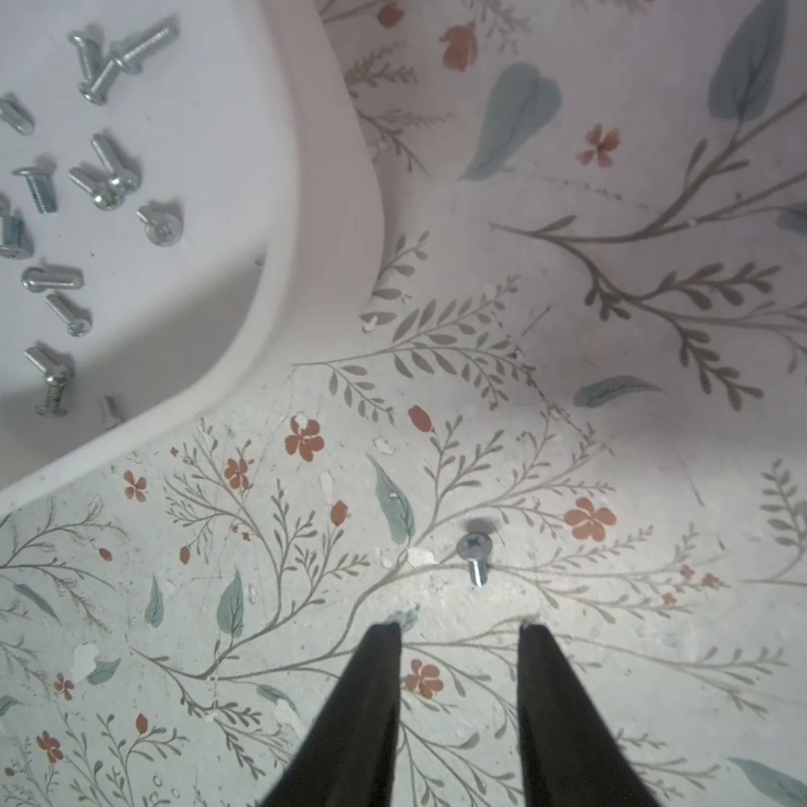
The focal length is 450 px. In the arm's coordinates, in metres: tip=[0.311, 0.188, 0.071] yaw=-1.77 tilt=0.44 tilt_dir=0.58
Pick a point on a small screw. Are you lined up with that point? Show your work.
Small screw: pixel (79, 326)
Going straight down, the gripper lands at: (516, 529)
Error right in the image ≈ -0.183 m
Error up in the image ≈ 0.062 m
Image right, in the arm's axes = (cos(yaw), sin(yaw)) = (cos(-1.77), sin(-1.77)) = (-0.198, -0.980)
Image up, in the arm's axes = (-sin(yaw), cos(yaw)) = (0.980, -0.198)
Move = error right × image right + error up × image up = -0.183 × (-0.198, -0.980) + 0.062 × (0.980, -0.198) = (0.097, 0.167) m
Goal = tip + move = (0.311, 0.188) + (0.097, 0.167) = (0.408, 0.355) m
Distance to move = √(0.097² + 0.167²) = 0.193 m
Lined up (within 0.02 m)? 0.193 ≥ 0.02, so no
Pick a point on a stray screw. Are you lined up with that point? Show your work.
Stray screw: pixel (2, 107)
Going straight down, the gripper lands at: (516, 529)
Error right in the image ≈ -0.203 m
Error up in the image ≈ 0.141 m
Image right, in the arm's axes = (cos(yaw), sin(yaw)) = (cos(-1.77), sin(-1.77)) = (-0.198, -0.980)
Image up, in the arm's axes = (-sin(yaw), cos(yaw)) = (0.980, -0.198)
Move = error right × image right + error up × image up = -0.203 × (-0.198, -0.980) + 0.141 × (0.980, -0.198) = (0.178, 0.171) m
Goal = tip + move = (0.311, 0.188) + (0.178, 0.171) = (0.489, 0.359) m
Distance to move = √(0.178² + 0.171²) = 0.247 m
Lined up (within 0.02 m)? 0.247 ≥ 0.02, so no
